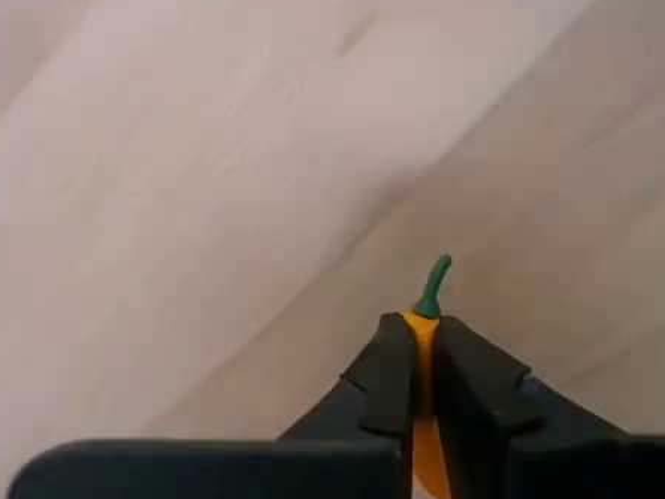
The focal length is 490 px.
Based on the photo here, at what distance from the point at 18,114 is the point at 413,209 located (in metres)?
0.11

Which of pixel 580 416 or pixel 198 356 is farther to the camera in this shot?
pixel 198 356

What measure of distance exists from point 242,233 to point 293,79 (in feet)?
0.14

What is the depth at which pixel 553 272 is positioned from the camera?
121 mm

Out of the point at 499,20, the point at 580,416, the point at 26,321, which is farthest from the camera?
the point at 26,321

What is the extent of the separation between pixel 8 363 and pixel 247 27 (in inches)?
4.46

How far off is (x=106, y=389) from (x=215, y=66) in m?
0.09

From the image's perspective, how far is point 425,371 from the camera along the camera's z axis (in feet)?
0.31

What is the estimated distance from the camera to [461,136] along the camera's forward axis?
0.12 m

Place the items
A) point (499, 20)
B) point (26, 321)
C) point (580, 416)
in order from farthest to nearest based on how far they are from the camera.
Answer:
1. point (26, 321)
2. point (499, 20)
3. point (580, 416)

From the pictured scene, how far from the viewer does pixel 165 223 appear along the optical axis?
0.13m

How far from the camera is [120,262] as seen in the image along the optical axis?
135 millimetres

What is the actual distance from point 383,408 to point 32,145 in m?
0.12

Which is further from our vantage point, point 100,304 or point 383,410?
point 100,304

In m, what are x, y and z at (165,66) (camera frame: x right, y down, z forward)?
(-0.043, -0.047, 0.129)

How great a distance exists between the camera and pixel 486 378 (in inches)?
2.79

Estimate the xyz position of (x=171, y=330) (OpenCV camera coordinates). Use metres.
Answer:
(-0.043, 0.022, 0.135)

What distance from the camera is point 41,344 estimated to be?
140mm

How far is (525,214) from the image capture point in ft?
0.40

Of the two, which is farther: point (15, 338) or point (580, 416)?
point (15, 338)

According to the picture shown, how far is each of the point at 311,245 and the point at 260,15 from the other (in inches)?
2.35

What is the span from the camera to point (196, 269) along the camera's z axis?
0.435 ft

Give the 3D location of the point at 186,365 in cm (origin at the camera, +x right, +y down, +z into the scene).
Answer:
(-4.0, 3.2, 13.5)
